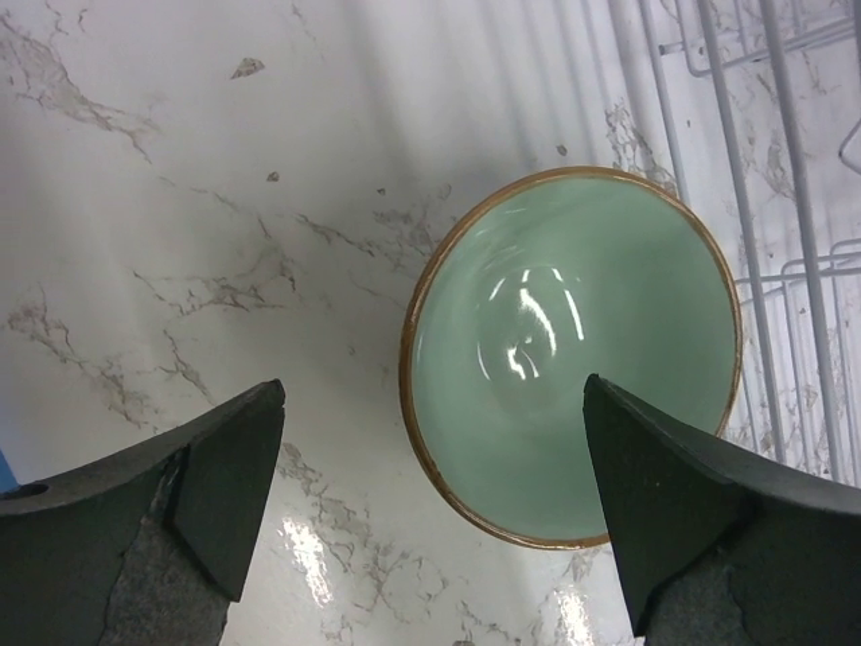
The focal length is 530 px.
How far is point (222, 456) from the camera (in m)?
0.107
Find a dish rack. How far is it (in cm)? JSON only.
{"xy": [797, 413], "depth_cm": 27.6}
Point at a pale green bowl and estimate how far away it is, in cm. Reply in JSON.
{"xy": [581, 272], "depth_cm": 21.7}
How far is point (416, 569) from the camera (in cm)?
22.3
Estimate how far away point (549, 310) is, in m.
0.228
